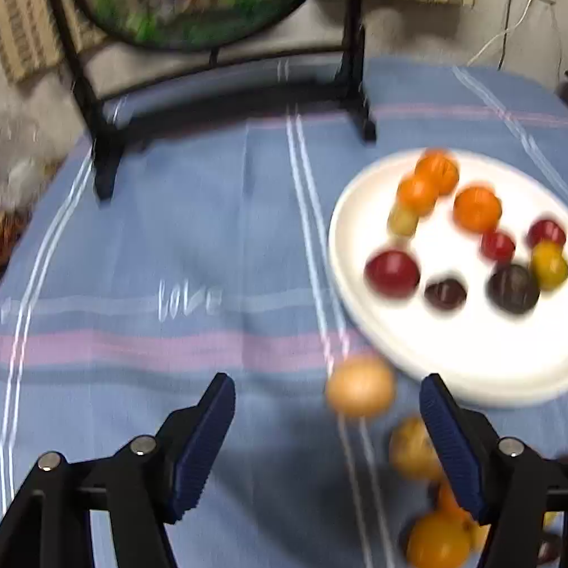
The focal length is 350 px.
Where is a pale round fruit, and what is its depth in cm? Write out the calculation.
Position in the image: (361, 382)
Endpoints: (325, 387), (395, 387)
Span in the image = 395 - 325 = 70 px
Physical span ~ 4.4 cm
Depth = focal length * physical span / span in the image = 350 * 4.4 / 70 = 22.0 cm
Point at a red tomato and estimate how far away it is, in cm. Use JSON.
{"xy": [499, 247], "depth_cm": 26.4}
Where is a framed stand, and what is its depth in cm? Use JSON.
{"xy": [112, 141], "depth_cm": 36.1}
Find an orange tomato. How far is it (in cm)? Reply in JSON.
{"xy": [439, 541], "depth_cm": 14.7}
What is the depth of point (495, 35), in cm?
81.9
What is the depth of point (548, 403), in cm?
21.3
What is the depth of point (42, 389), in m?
0.21
